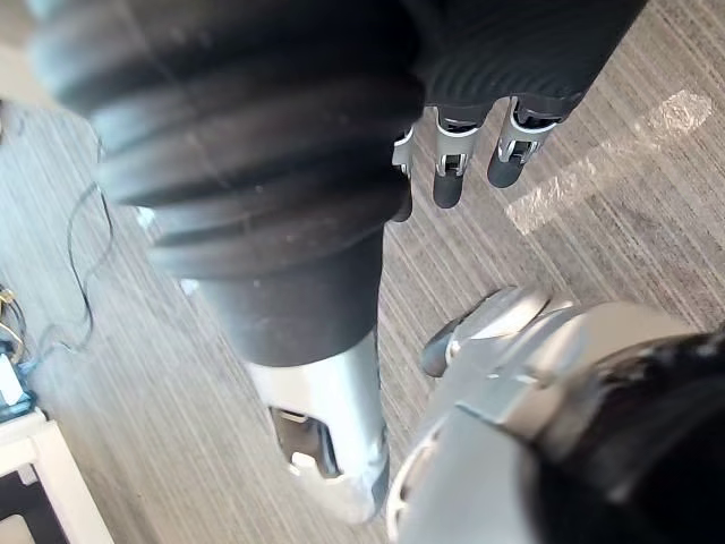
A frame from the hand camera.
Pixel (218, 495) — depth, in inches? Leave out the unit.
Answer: 38.9
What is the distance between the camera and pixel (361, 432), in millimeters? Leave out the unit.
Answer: 75
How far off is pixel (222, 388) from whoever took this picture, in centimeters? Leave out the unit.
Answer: 90.7
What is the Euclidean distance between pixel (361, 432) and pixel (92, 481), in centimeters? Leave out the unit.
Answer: 168.5
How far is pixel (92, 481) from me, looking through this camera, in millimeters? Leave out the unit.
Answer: 1261
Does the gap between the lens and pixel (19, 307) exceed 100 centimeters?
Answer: Yes
